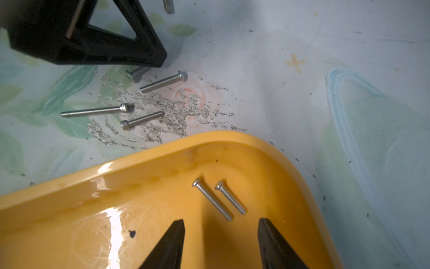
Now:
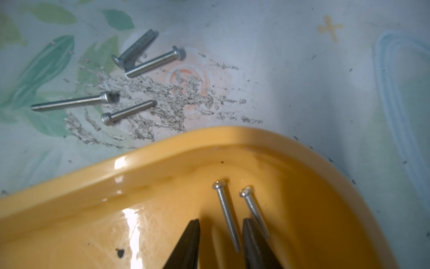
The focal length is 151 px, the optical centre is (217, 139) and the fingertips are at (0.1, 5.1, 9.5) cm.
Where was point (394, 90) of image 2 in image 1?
[341, 109]
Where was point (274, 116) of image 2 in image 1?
[255, 126]
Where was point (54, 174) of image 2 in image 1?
[77, 169]
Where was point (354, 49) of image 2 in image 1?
[313, 79]
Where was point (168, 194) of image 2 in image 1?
[173, 185]
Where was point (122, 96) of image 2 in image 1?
[137, 107]
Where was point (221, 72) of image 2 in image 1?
[215, 91]
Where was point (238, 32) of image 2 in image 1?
[228, 62]
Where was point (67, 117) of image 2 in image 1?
[90, 123]
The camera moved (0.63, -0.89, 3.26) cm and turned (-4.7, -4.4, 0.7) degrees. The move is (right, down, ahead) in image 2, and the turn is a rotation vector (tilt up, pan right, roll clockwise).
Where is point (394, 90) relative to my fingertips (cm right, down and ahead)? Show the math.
Same point in image 1: (341, 109)
Lens distortion: small
With the camera's turn undone = (341, 109) rotated by (4.7, 4.4, -0.7) degrees = (364, 91)
Parallax in x = 364 − 394 = -30 px
Pixels from centre = 364 − 217 = 147 px
Depth = (focal length × move right − pixels from centre × move ahead) ÷ parallax = (151 × 0.63 − 147 × 3.26) ÷ (-30) = (95.13 − 479.22) ÷ (-30) = -384.09 ÷ (-30) = 12.8 cm
Right of the camera ≈ 15.0 cm
Down from the camera ≈ -3.9 cm
Offset = (right, down, depth) − fingertips = (15.0, -3.9, 12.8) − (0.1, 5.1, 9.5) = (14.9, -9.0, 3.3) cm
Would the fingertips close on that exact spot? no
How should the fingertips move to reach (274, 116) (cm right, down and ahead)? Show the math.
Same point in image 1: (255, 126)
Lens distortion: small
With the camera's turn undone = (255, 126) rotated by (4.7, 4.4, -0.7) degrees = (268, 112)
Parallax in x = 268 − 274 = -6 px, too small to triangulate
Depth by eye ≈ 12.0 cm
Right of the camera = (x − centre x) × depth ÷ focal length = (274 − 217) × 12.0 ÷ 151 = 4.5 cm
Down from the camera = (y − centre y) × depth ÷ focal length = (116 − 139) × 12.0 ÷ 151 = -1.8 cm
Offset = (right, down, depth) − fingertips = (4.5, -1.8, 12.0) − (0.1, 5.1, 9.5) = (4.4, -6.9, 2.5) cm
Would the fingertips close on that exact spot? no
